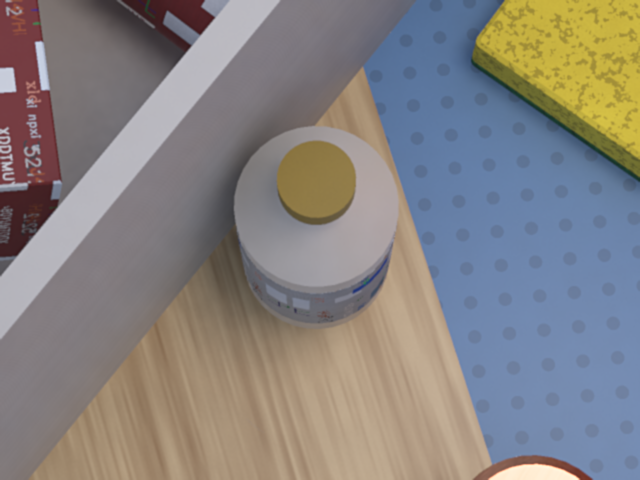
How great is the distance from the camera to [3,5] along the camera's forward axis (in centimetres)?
75.6

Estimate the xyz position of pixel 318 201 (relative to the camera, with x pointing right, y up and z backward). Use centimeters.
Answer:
(-0.1, 1.4, -73.9)

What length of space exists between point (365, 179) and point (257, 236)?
4.8 cm

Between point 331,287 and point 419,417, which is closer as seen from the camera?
point 331,287

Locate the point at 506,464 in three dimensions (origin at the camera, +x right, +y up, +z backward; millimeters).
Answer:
(71, -85, -746)

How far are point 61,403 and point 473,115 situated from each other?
0.762 feet

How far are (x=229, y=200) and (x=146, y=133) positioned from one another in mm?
172

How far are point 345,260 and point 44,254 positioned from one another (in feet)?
0.493

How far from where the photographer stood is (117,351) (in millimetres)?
846

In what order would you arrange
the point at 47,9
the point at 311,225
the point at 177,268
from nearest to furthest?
1. the point at 311,225
2. the point at 177,268
3. the point at 47,9

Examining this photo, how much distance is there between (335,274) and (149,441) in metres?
0.145

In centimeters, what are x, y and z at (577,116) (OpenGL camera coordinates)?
(11.4, 5.5, -86.9)

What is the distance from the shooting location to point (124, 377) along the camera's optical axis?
0.873 meters

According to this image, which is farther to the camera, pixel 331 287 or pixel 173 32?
pixel 173 32

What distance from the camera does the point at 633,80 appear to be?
34.22 inches

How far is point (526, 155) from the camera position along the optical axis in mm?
895

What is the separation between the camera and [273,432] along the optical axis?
2.849ft

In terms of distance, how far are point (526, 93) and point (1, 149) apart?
0.868 ft

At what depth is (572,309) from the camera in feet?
2.889

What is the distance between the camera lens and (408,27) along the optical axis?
0.908m

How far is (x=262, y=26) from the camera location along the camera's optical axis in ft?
2.238

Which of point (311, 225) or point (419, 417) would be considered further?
point (419, 417)

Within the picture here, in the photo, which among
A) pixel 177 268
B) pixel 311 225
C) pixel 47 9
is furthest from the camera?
pixel 47 9
